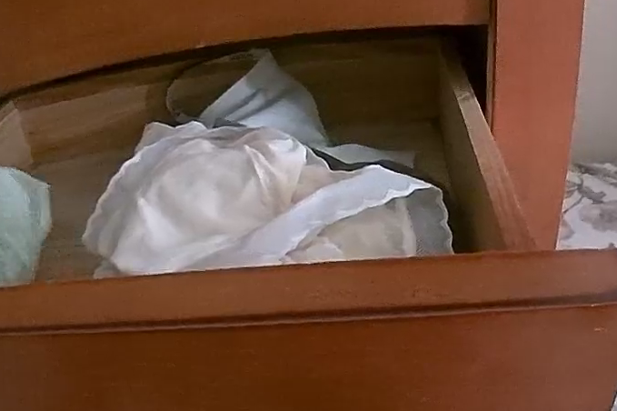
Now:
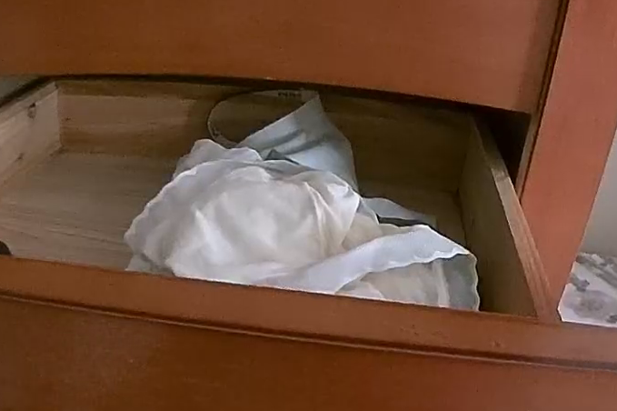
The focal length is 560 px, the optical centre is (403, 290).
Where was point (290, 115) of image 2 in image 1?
[244, 77]
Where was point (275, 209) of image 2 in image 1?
[217, 178]
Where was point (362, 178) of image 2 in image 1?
[331, 126]
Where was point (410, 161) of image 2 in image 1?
[381, 98]
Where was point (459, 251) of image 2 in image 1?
[418, 186]
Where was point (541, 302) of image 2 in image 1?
[511, 228]
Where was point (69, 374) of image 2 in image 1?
[6, 397]
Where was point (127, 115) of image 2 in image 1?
[89, 114]
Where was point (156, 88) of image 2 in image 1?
[111, 81]
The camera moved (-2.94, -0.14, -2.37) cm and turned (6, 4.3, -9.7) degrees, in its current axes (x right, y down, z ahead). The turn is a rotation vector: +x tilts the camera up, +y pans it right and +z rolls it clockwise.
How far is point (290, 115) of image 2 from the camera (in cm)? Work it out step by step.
In image 1: (244, 77)
Lens distortion: too large to triangulate
Depth ≈ 36.7 cm
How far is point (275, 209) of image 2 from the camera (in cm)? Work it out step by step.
In image 1: (217, 178)
Lens distortion: too large to triangulate
Depth ≈ 24.1 cm
